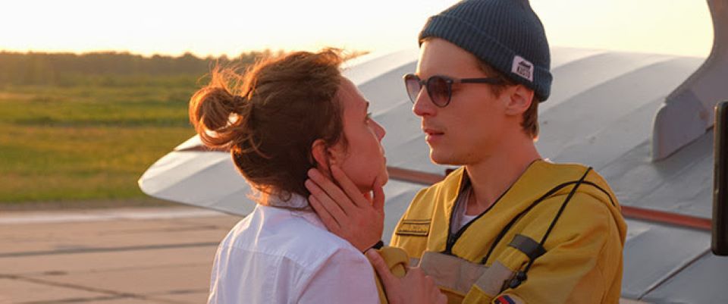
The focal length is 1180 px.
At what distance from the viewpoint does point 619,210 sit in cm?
282

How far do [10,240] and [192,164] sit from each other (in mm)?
5263

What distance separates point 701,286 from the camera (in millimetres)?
5539

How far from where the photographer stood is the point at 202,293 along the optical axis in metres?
10.5

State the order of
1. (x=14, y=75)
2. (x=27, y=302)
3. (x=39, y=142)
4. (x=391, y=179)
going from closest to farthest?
(x=391, y=179)
(x=27, y=302)
(x=39, y=142)
(x=14, y=75)

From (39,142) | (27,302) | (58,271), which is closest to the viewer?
(27,302)

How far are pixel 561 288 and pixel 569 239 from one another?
118 millimetres

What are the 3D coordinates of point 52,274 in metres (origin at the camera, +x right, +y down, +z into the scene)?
(-3.01, 1.19, 11.41)

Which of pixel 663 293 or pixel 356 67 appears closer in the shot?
pixel 663 293

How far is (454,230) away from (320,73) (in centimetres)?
70

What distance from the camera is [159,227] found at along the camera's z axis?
51.8ft

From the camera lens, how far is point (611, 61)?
982cm

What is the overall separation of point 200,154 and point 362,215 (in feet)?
23.5

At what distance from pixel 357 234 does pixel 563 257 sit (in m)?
0.49

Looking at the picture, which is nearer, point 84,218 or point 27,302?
point 27,302

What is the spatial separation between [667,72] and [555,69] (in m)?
0.89

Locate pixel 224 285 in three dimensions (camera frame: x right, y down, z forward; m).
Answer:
(-0.29, 0.28, 2.46)

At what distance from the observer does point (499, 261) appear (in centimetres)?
271

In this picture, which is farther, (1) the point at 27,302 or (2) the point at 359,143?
(1) the point at 27,302

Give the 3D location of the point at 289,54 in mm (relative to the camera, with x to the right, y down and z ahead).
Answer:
(-161, -209, 2541)

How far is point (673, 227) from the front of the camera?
6.47m

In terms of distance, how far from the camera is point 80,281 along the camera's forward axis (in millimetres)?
11016

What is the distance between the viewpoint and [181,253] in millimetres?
13312
